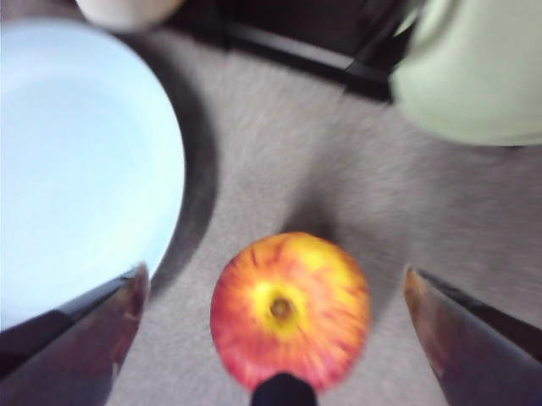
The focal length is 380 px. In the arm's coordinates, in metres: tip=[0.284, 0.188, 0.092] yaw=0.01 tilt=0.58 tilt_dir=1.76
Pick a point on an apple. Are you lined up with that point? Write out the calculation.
Apple: at (291, 309)
Where the gripper would land: (283, 276)
Offset right in the picture ≈ 0.004 m
Offset up in the picture ≈ -0.013 m
Picture right, in the arm's axes = (cos(yaw), sin(yaw)) = (cos(0.01), sin(0.01)) = (1.000, 0.010)
Picture up, in the arm's axes = (-sin(yaw), cos(yaw)) = (-0.010, 1.000)
Move = offset right × picture right + offset up × picture up = 0.004 × (1.000, 0.010) + (-0.013) × (-0.010, 1.000) = (0.004, -0.013) m
Goal = tip + move = (0.284, 0.188) + (0.004, -0.013) = (0.288, 0.175) m
Distance to move = √(0.004² + (-0.013)²) = 0.014 m
Lined up (within 0.02 m)? 0.014 < 0.02, so yes
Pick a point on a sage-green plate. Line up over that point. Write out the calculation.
Sage-green plate: at (474, 73)
Where the gripper would land: (283, 276)
Offset right in the picture ≈ 0.088 m
Offset up in the picture ≈ 0.095 m
Picture right, in the arm's axes = (cos(yaw), sin(yaw)) = (cos(0.01), sin(0.01)) = (1.000, 0.010)
Picture up, in the arm's axes = (-sin(yaw), cos(yaw)) = (-0.010, 1.000)
Move = offset right × picture right + offset up × picture up = 0.088 × (1.000, 0.010) + 0.095 × (-0.010, 1.000) = (0.087, 0.096) m
Goal = tip + move = (0.284, 0.188) + (0.087, 0.096) = (0.371, 0.284) m
Distance to move = √(0.087² + 0.096²) = 0.130 m
Lined up to begin with (within 0.02 m)? 0.130 ≥ 0.02, so no
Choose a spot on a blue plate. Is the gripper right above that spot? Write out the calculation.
Blue plate: at (76, 168)
Where the gripper would land: (283, 276)
Offset right in the picture ≈ -0.134 m
Offset up in the picture ≈ 0.065 m
Picture right, in the arm's axes = (cos(yaw), sin(yaw)) = (cos(0.01), sin(0.01)) = (1.000, 0.010)
Picture up, in the arm's axes = (-sin(yaw), cos(yaw)) = (-0.010, 1.000)
Move = offset right × picture right + offset up × picture up = -0.134 × (1.000, 0.010) + 0.065 × (-0.010, 1.000) = (-0.135, 0.064) m
Goal = tip + move = (0.284, 0.188) + (-0.135, 0.064) = (0.149, 0.252) m
Distance to move = √((-0.135)² + 0.064²) = 0.149 m
Lined up (within 0.02 m)? 0.149 ≥ 0.02, so no
